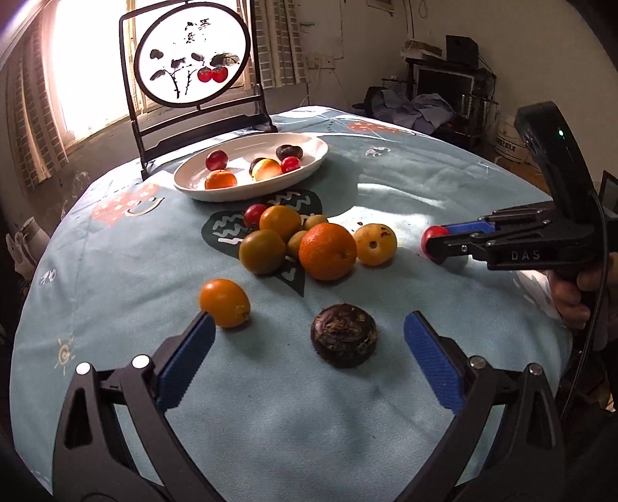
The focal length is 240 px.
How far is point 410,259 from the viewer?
204 millimetres

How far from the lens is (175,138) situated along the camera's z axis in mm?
495

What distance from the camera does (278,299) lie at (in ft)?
0.60

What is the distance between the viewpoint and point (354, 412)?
0.11 meters

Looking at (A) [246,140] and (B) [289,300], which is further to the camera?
(A) [246,140]

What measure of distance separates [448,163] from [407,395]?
0.40 m

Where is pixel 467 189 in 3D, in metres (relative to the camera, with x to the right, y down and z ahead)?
(0.228, -0.081, 0.280)

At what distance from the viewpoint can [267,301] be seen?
7.20 inches

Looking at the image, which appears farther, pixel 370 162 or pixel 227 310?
pixel 370 162

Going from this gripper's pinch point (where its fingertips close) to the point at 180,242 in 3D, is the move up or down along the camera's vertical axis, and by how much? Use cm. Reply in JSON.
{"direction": "up", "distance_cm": 3.7}

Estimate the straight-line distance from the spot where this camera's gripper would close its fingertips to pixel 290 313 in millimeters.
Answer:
48

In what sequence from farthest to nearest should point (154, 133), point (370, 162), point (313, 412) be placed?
point (154, 133)
point (370, 162)
point (313, 412)

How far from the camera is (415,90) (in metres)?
1.30

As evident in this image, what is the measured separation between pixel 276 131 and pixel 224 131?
0.14 m

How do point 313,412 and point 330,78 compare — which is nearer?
point 313,412

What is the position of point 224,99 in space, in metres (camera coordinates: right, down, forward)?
(-0.429, -0.740, 0.992)

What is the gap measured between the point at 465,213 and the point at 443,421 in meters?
0.24

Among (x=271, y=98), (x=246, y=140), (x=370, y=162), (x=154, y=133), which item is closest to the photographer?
(x=370, y=162)

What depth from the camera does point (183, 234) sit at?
25.6 centimetres

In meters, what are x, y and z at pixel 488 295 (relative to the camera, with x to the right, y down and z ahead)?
(0.152, 0.043, 0.156)

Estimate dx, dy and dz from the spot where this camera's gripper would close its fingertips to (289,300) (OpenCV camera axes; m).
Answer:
(-0.015, 0.008, 0.052)

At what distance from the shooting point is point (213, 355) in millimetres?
146

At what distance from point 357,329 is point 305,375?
0.04 m

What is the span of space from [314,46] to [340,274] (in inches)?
57.16

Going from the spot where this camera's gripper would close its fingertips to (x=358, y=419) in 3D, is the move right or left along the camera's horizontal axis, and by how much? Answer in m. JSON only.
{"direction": "right", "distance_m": 0.028}

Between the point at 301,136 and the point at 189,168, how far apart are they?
0.716ft

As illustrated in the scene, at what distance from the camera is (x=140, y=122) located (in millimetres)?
820
